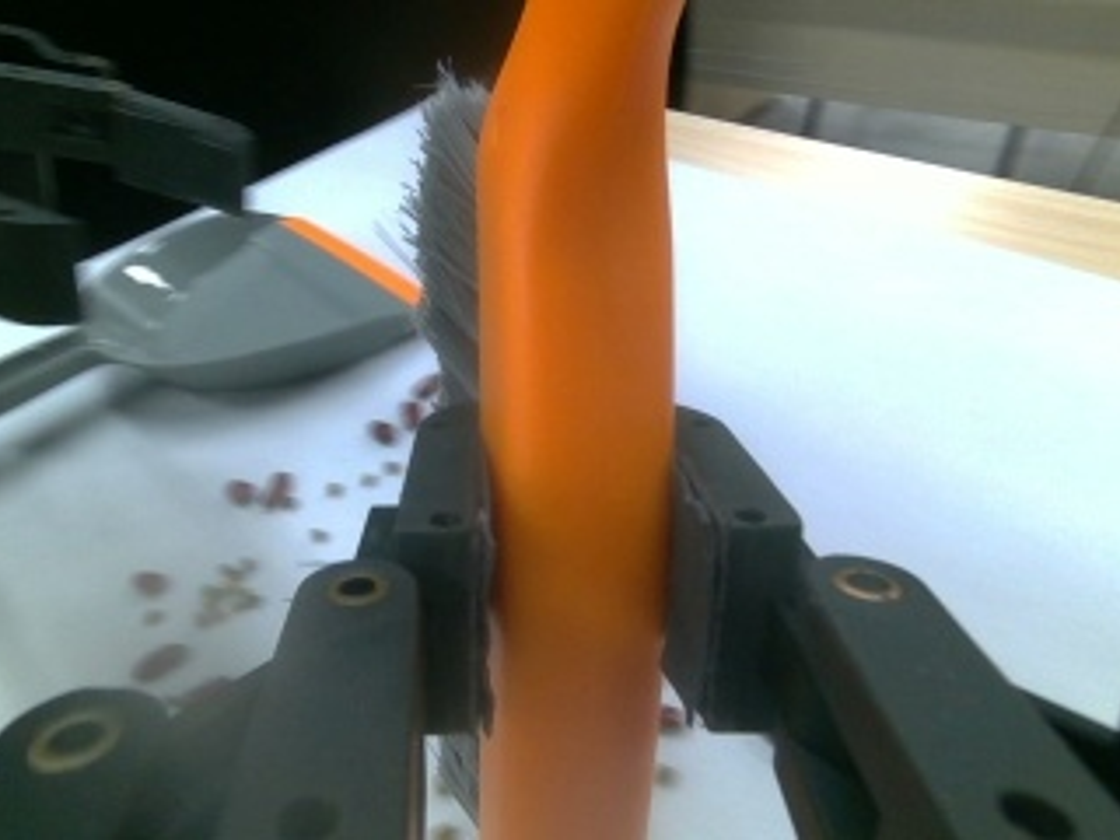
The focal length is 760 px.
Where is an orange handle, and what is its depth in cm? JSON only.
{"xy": [572, 166], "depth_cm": 7.8}
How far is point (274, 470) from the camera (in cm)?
31.4
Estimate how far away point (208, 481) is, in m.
0.317
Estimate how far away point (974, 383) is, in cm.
27.8
